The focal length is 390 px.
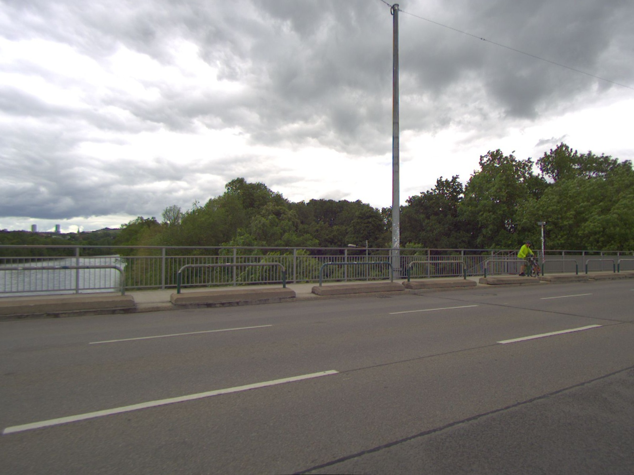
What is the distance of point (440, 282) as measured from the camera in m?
14.2

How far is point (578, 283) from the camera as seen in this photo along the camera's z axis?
15640 mm

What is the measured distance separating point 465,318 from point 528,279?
36.1 ft

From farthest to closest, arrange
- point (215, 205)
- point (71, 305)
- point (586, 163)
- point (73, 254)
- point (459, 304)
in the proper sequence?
point (215, 205) > point (586, 163) > point (73, 254) > point (459, 304) > point (71, 305)

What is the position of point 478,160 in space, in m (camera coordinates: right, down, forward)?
(20.64, -9.51, 49.69)

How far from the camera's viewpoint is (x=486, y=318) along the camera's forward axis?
7.66 m

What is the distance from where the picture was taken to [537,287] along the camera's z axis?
13.8 meters

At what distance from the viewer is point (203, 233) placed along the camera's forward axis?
5272 centimetres

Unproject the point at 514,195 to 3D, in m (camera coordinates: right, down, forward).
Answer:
(22.86, -4.66, 44.84)

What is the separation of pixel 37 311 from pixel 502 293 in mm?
12119

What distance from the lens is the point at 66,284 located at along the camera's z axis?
1099 centimetres

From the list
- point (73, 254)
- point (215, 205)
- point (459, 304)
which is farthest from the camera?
point (215, 205)

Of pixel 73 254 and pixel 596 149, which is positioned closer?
pixel 73 254

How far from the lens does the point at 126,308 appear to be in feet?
28.7

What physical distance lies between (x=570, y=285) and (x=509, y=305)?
718cm

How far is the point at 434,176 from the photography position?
5501 centimetres

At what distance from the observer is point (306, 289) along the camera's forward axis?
1172 cm

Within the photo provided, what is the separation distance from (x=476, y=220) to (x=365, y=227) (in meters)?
21.3

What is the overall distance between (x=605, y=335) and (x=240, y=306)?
731 cm

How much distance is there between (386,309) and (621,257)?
89.6 ft

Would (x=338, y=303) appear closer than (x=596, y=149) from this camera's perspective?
Yes

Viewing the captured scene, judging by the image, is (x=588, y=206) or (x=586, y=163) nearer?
(x=588, y=206)

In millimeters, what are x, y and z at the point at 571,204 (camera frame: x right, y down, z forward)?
(22281, -2800, 33747)
